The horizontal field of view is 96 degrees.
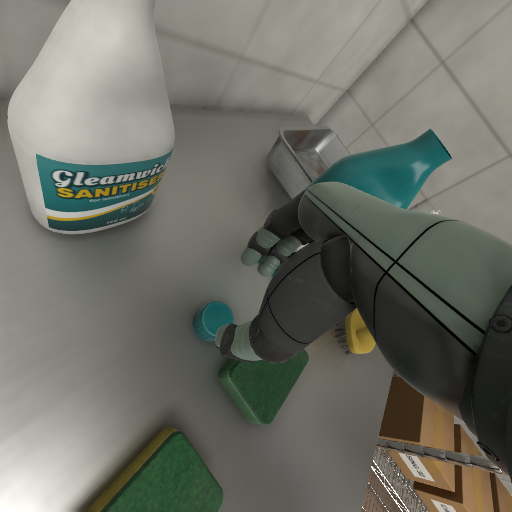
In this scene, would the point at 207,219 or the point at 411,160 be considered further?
the point at 207,219

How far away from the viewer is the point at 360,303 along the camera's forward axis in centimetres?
7.9

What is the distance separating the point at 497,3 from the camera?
1.684 ft

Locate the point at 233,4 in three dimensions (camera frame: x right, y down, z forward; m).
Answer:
(-0.029, -0.326, 0.294)

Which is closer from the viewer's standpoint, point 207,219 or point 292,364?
point 292,364

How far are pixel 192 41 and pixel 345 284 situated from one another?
15.23 inches

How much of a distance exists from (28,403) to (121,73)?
8.74 inches

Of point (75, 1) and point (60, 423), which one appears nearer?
point (75, 1)

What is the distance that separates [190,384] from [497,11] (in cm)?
96.6

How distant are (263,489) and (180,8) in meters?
0.521

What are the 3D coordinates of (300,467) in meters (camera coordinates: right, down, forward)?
(0.049, 0.231, 0.247)

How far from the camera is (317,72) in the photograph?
0.550 metres

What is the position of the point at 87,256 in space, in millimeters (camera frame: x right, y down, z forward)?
(-160, 0, 216)

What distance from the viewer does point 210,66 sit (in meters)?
0.353

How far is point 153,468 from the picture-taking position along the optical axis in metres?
0.157

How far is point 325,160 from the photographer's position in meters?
0.631

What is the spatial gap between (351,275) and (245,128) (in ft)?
1.592

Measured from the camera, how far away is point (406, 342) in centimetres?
6.2

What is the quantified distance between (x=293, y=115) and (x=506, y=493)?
1.533 meters

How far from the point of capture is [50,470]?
0.152 meters

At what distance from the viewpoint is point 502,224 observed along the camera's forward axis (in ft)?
2.140

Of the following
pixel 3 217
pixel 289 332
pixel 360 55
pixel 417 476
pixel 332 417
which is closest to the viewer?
pixel 289 332

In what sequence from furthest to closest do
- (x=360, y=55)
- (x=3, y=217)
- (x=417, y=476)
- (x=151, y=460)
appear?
(x=417, y=476), (x=360, y=55), (x=3, y=217), (x=151, y=460)
